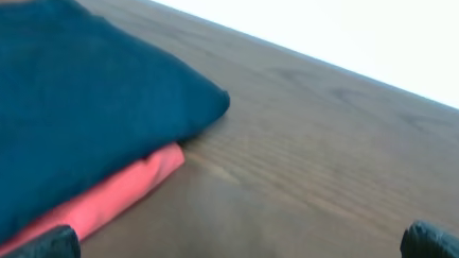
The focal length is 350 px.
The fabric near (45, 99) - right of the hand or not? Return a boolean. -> False
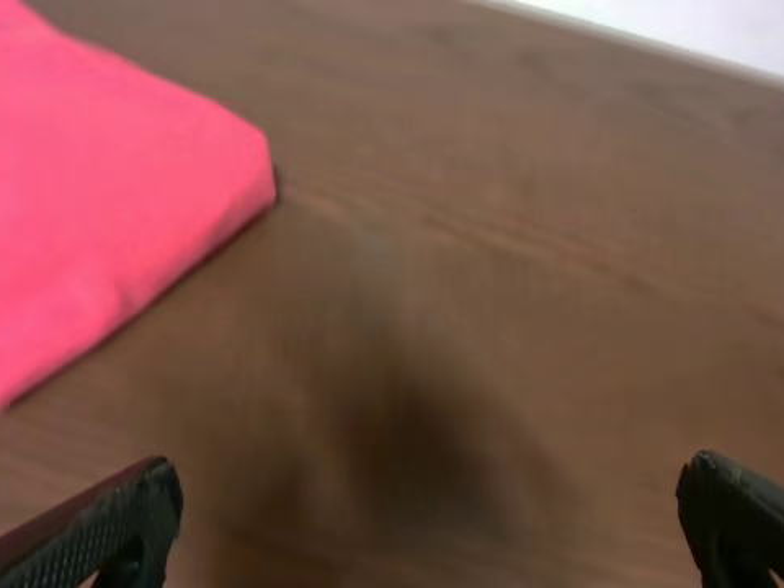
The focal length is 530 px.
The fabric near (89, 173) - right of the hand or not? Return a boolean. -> False
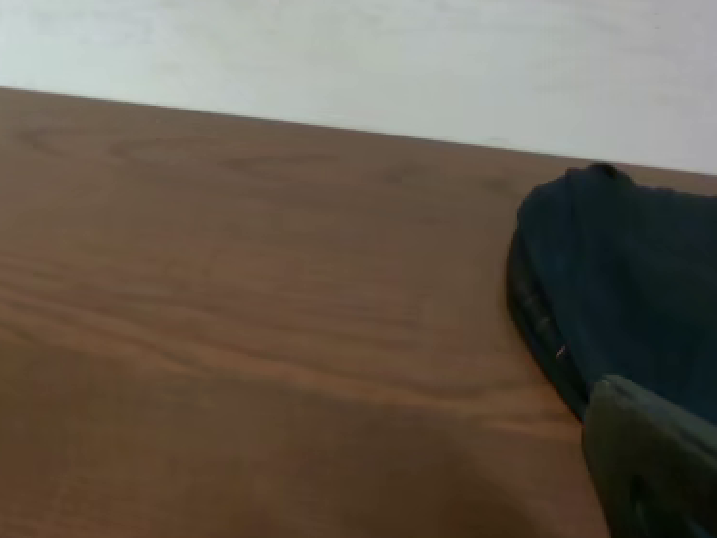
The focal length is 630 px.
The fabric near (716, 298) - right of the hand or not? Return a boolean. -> True
